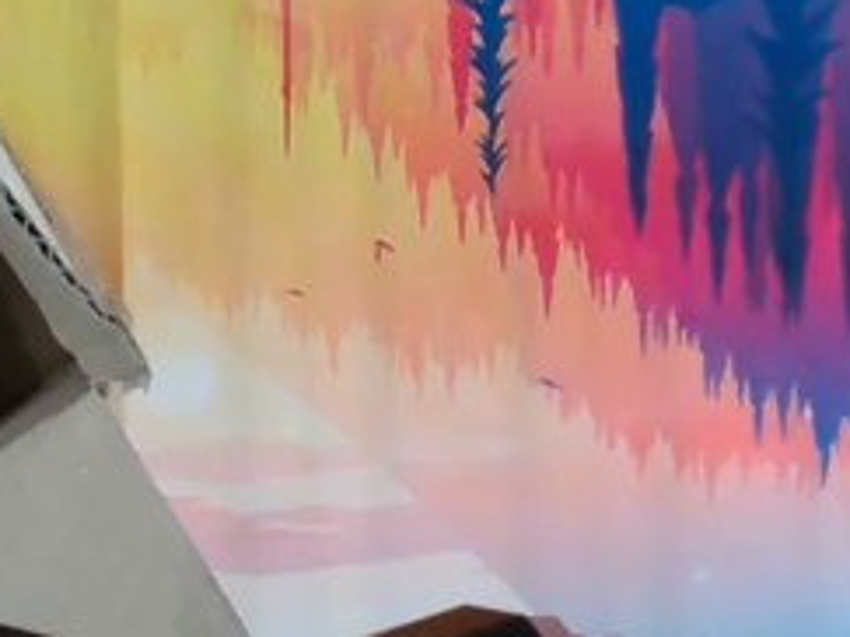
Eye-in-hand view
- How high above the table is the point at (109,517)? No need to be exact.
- approx. 14cm
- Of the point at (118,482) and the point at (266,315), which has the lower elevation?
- the point at (266,315)
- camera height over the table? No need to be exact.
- approx. 45cm
